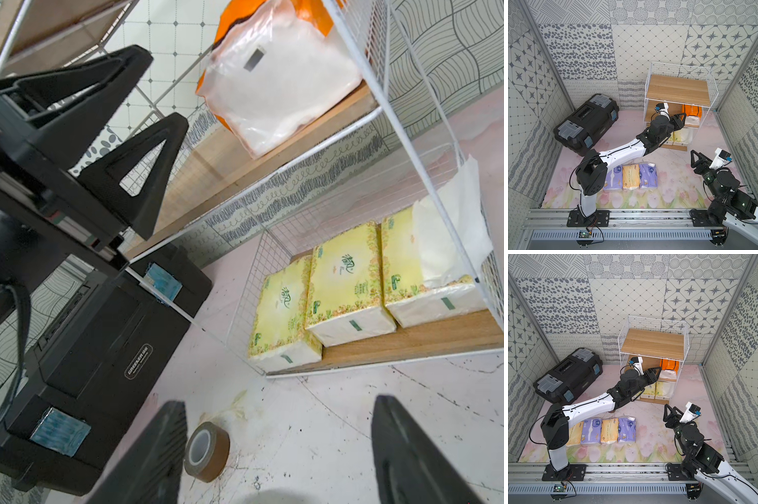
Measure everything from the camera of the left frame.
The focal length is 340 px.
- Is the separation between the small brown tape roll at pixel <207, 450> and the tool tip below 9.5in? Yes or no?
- No.
